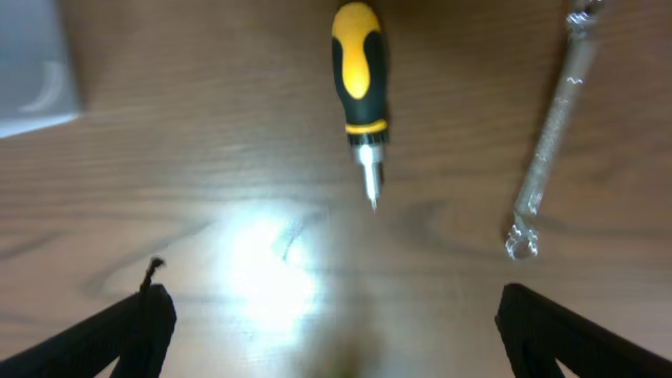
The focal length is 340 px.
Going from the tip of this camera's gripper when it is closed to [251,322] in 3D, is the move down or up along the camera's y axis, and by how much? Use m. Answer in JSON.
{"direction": "down", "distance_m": 0.067}

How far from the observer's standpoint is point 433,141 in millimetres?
218

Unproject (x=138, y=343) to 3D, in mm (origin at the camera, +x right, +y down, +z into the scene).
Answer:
(-46, 37, 80)

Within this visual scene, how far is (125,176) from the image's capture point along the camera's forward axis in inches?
8.80

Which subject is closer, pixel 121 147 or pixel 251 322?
pixel 121 147

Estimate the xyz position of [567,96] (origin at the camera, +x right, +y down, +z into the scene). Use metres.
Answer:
(0.146, -0.057, 0.210)

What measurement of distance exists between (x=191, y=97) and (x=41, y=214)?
135mm

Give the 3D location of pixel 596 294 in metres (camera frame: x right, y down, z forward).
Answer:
(0.195, 0.079, 0.250)

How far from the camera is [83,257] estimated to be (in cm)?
23.9

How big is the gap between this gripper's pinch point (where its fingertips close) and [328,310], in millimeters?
167

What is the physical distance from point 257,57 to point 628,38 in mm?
221

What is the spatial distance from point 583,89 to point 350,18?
0.502ft

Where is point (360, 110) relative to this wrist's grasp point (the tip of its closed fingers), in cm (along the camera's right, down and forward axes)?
(1.6, -7.7, 9.4)

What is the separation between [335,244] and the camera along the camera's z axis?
0.238m

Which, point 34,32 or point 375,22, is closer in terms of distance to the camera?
point 375,22

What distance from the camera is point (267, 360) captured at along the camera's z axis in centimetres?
26.5

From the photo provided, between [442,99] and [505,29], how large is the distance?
53mm

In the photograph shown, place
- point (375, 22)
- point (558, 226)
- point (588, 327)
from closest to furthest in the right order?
point (588, 327) < point (375, 22) < point (558, 226)

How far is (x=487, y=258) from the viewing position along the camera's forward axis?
0.791 ft

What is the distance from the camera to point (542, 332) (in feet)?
0.251

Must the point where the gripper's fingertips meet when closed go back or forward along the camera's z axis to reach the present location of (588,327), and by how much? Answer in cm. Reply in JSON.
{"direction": "back", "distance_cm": 2.7}

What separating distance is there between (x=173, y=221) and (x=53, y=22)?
0.136 meters

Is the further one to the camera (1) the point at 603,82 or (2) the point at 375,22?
(1) the point at 603,82

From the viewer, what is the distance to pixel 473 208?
23.1 centimetres

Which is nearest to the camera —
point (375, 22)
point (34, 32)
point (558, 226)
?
point (375, 22)

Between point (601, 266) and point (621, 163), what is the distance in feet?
0.248

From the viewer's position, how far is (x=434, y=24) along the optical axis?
7.84 inches
